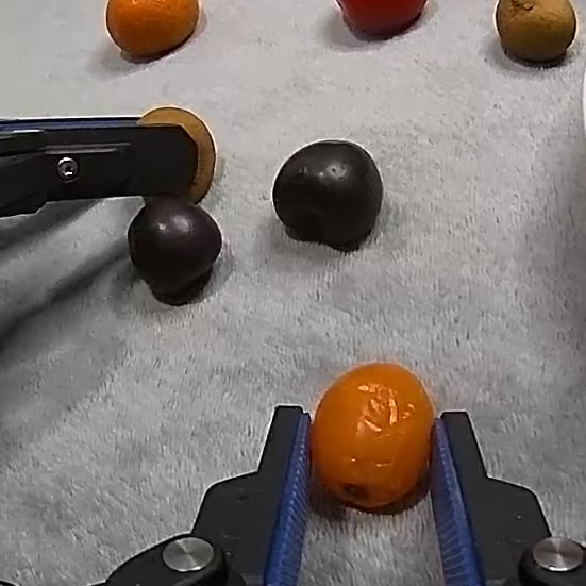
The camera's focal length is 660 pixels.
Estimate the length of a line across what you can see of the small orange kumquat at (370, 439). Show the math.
Physical size ~ 3.0 cm
Edges: (365, 513), (377, 361)
Apparent size = sqrt((377 - 365)**2 + (513 - 361)**2) = 152 px
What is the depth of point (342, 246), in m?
0.17
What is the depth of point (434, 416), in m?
0.13
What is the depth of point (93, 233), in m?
0.19
